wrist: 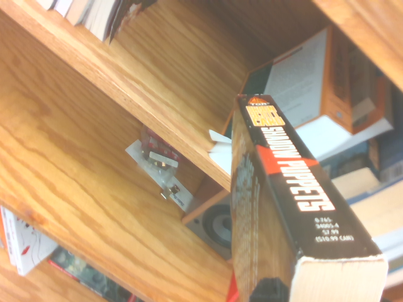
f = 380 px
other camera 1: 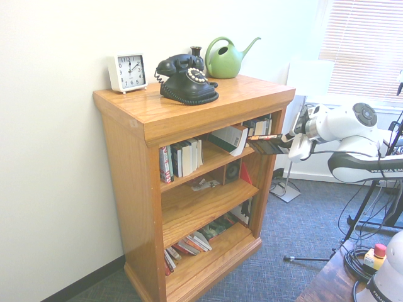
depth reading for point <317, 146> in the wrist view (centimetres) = 38.7
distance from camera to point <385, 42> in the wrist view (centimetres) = 25.3
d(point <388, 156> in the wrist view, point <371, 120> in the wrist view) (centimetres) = 4.7
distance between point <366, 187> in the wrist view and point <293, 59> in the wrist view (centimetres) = 19.2
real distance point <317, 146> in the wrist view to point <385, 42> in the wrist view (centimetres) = 15.1
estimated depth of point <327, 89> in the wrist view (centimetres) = 39.7
